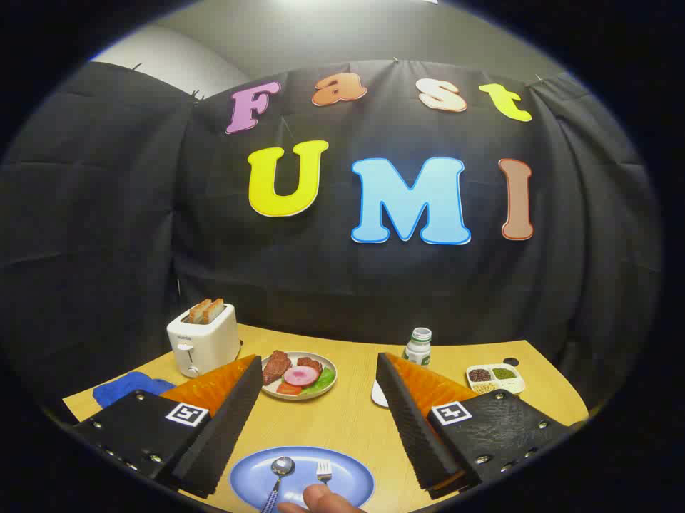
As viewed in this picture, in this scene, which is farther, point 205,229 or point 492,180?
point 205,229

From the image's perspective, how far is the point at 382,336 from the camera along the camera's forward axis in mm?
733

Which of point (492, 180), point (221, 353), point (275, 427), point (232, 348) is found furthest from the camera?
point (492, 180)

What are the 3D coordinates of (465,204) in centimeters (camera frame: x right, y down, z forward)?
(38.4, -18.9, 64.1)

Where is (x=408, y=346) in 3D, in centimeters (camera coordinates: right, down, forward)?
(13.2, 20.0, 41.4)

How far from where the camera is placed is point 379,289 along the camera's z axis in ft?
2.376

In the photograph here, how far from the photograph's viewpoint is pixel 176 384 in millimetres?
370

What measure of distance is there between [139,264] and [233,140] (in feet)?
2.674

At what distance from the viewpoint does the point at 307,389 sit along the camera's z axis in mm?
437

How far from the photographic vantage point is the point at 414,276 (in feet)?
2.285

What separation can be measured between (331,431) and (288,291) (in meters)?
0.561

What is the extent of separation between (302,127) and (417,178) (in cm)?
47.5

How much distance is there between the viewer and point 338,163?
72.4 cm

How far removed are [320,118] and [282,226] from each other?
494mm

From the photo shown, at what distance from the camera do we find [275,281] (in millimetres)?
803

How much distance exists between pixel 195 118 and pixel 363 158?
1.021 metres

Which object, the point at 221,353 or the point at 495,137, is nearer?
the point at 221,353

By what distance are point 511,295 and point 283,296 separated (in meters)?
0.800

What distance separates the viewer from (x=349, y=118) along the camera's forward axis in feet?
2.290

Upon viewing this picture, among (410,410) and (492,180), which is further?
(492,180)

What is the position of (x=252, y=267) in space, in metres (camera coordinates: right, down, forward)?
(-0.331, 0.045, 0.821)

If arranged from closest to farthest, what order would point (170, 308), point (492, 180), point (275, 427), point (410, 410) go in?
point (410, 410) < point (275, 427) < point (492, 180) < point (170, 308)

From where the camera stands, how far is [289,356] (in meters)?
0.573
